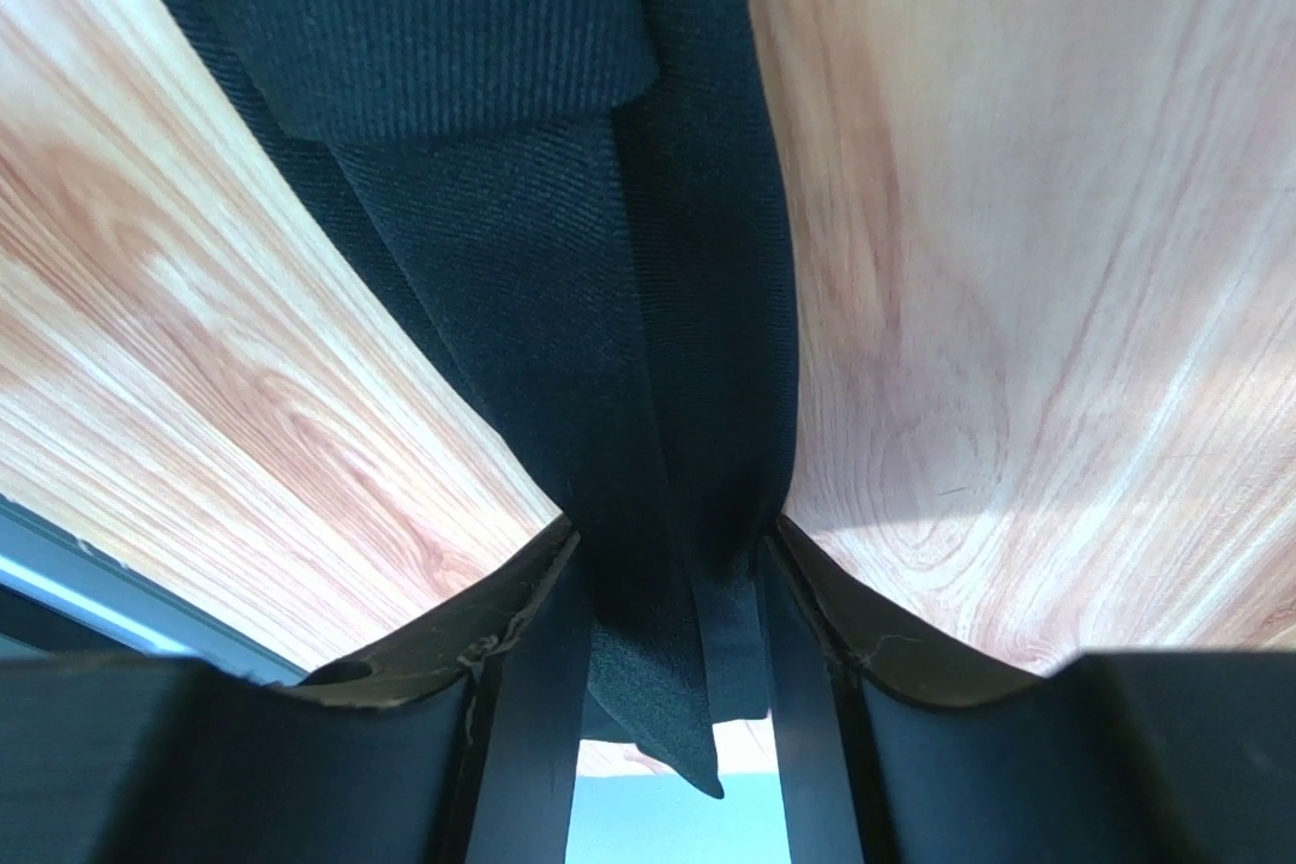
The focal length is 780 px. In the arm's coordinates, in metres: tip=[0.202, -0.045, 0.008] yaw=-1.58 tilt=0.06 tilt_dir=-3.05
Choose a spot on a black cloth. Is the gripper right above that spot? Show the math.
Black cloth: pixel (520, 142)
Going straight down, the gripper lands at: (674, 518)
Gap right in the image: about -0.014 m
Gap up in the image: about 0.085 m
Image right, in the arm's axes = (cos(yaw), sin(yaw)) = (cos(-1.58), sin(-1.58)) = (-0.009, -1.000)
Image up, in the arm's axes = (-sin(yaw), cos(yaw)) = (1.000, -0.009)
Move = gap right * image right + gap up * image up = -0.014 * (-0.009, -1.000) + 0.085 * (1.000, -0.009) = (0.085, 0.013) m
New position = tip + move = (0.202, -0.045) + (0.085, 0.013) = (0.287, -0.032) m
Distance to move = sqrt(0.085^2 + 0.013^2) = 0.086 m
Lined up (within 0.02 m)? 0.086 >= 0.02, so no
